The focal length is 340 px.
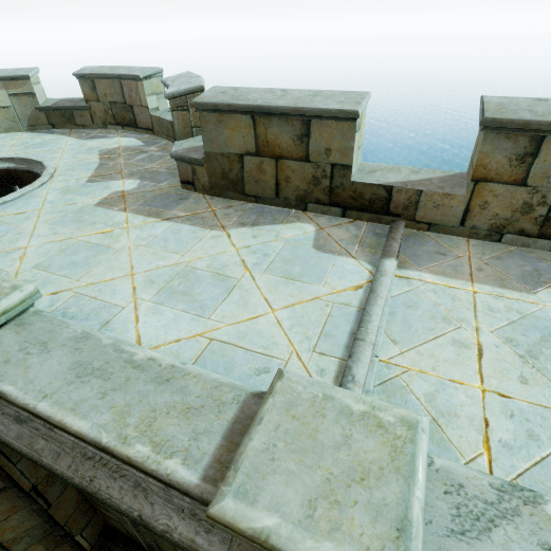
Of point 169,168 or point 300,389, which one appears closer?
point 300,389

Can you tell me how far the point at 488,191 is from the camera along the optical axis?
3.88 meters

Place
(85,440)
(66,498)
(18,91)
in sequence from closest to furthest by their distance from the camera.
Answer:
(85,440) → (66,498) → (18,91)

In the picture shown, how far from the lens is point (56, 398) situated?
247 centimetres

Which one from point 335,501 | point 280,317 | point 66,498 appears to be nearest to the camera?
point 335,501

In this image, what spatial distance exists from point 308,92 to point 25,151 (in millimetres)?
7295

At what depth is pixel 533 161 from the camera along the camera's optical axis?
139 inches

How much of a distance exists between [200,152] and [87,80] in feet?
20.1

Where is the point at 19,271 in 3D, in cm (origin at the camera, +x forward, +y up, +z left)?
(402, 6, 300)

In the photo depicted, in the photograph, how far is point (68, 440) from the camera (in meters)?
3.03

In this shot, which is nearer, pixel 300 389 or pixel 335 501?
pixel 335 501

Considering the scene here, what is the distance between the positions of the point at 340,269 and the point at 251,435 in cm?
229

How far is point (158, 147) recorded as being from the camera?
7949 millimetres

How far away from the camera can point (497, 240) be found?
4157mm

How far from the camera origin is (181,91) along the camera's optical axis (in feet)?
18.0

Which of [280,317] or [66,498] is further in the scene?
[66,498]

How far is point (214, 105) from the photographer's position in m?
4.55

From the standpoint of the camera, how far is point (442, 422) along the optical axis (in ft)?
7.85

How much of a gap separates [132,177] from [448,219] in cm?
551

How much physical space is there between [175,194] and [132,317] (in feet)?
9.82

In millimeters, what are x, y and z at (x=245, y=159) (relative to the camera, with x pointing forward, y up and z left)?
(4920, 1730, 436)

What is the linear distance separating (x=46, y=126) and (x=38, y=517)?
31.5 ft

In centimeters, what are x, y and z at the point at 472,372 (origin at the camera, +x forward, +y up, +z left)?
(270, -76, -156)
